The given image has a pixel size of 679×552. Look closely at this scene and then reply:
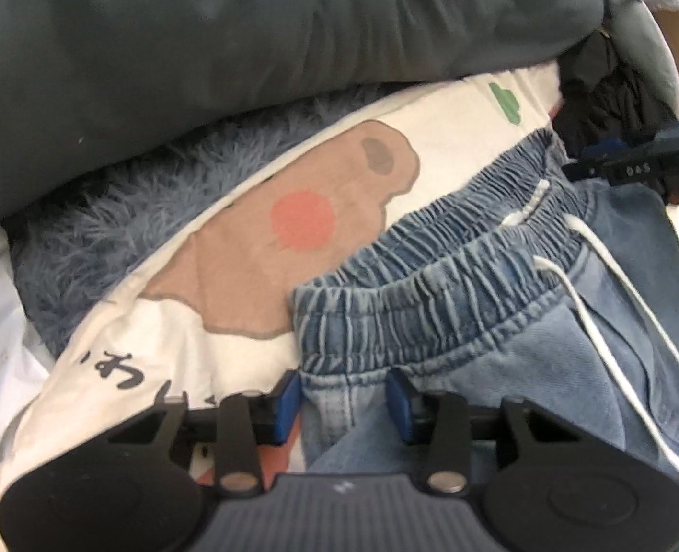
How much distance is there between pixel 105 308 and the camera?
14.3 cm

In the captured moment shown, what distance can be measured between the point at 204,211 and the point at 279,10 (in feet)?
0.395

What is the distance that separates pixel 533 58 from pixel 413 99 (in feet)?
0.617

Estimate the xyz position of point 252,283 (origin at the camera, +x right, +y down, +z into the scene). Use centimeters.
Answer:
(-4.4, 0.4, 17.7)

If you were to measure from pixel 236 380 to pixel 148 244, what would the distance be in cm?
8.8

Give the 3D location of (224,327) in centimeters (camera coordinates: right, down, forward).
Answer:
(-5.5, 2.4, 16.3)

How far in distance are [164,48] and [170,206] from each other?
0.303ft

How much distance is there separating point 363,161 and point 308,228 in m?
0.071

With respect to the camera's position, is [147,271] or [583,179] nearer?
[147,271]

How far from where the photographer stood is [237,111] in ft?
0.647

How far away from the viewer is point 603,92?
0.973ft

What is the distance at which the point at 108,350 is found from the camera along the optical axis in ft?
0.401

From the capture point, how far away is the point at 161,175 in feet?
0.630

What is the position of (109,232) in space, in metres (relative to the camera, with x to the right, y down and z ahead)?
(-0.128, -0.026, 0.165)

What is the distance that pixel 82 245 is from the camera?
15.8 cm

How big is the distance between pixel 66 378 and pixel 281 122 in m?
0.207

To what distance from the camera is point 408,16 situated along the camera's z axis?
19.4 centimetres

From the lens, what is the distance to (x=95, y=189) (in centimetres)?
17.1

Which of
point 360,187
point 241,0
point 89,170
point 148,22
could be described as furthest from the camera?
point 360,187

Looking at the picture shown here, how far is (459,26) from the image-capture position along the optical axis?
22.6cm

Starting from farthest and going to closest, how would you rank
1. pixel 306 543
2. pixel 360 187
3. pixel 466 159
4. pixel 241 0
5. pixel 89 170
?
1. pixel 466 159
2. pixel 360 187
3. pixel 89 170
4. pixel 241 0
5. pixel 306 543

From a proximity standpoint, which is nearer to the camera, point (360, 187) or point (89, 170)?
point (89, 170)

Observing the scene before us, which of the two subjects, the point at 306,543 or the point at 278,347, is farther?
the point at 278,347
